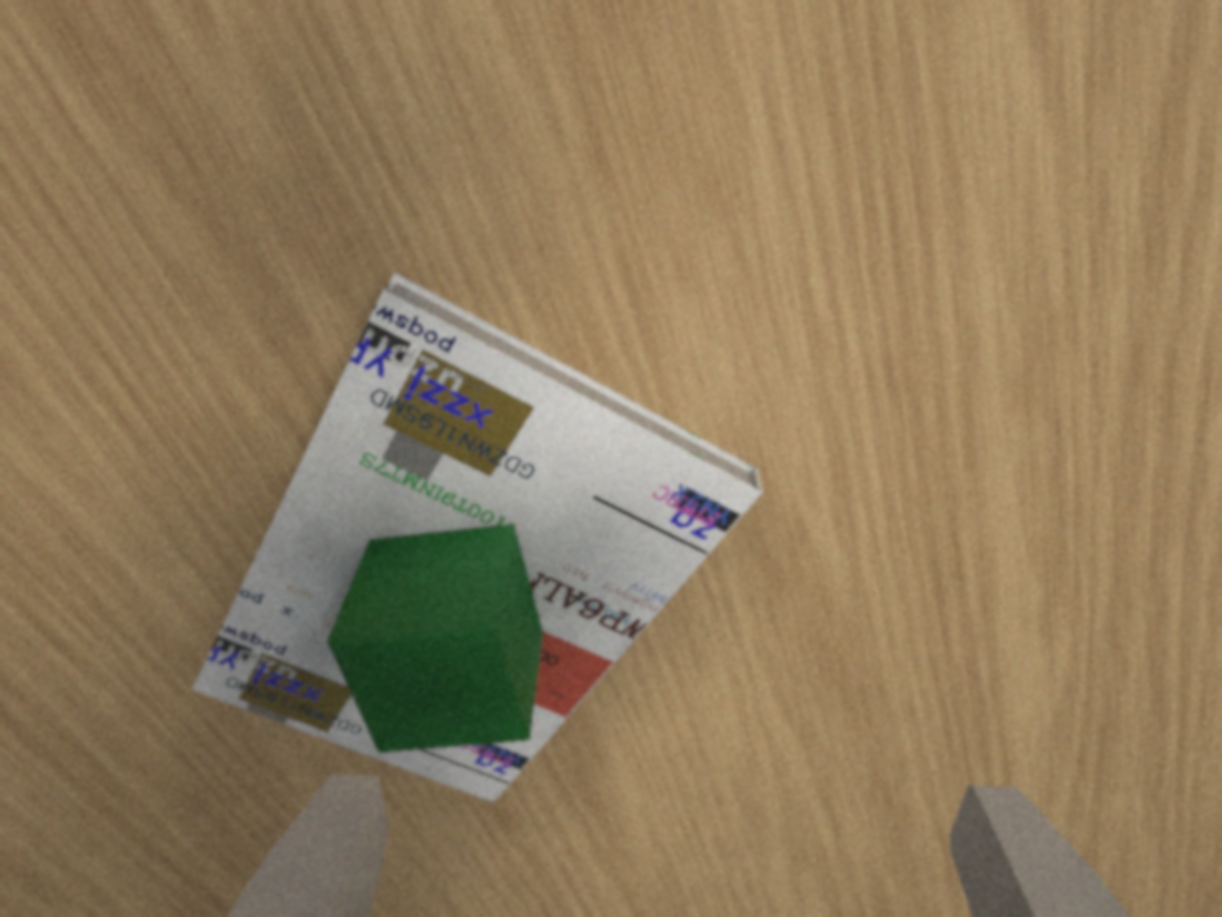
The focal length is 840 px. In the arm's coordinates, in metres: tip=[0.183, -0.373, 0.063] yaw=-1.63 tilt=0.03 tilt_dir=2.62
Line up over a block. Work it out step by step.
Block: pixel (442, 639)
Where the gripper would land: (652, 363)
Offset right in the picture ≈ -0.054 m
Offset up in the picture ≈ -0.052 m
Picture right, in the arm's axes = (cos(yaw), sin(yaw)) = (cos(-1.63), sin(-1.63)) = (-0.059, -0.998)
Picture up, in the arm's axes = (-sin(yaw), cos(yaw)) = (0.998, -0.059)
Move = offset right × picture right + offset up × picture up = -0.054 × (-0.059, -0.998) + (-0.052) × (0.998, -0.059) = (-0.049, 0.057) m
New position = tip + move = (0.183, -0.373) + (-0.049, 0.057) = (0.134, -0.316) m
Distance to move = √((-0.049)² + 0.057²) = 0.075 m
Lined up before the move (within 0.02 m)? 0.075 ≥ 0.02, so no
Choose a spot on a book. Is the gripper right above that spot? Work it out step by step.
Book: pixel (466, 461)
Where the gripper would land: (652, 363)
Offset right in the picture ≈ -0.052 m
Offset up in the picture ≈ -0.027 m
Picture right, in the arm's axes = (cos(yaw), sin(yaw)) = (cos(-1.63), sin(-1.63)) = (-0.059, -0.998)
Picture up, in the arm's axes = (-sin(yaw), cos(yaw)) = (0.998, -0.059)
Move = offset right × picture right + offset up × picture up = -0.052 × (-0.059, -0.998) + (-0.027) × (0.998, -0.059) = (-0.024, 0.053) m
New position = tip + move = (0.183, -0.373) + (-0.024, 0.053) = (0.159, -0.320) m
Distance to move = √((-0.024)² + 0.053²) = 0.058 m
Lined up (within 0.02 m)? 0.058 ≥ 0.02, so no
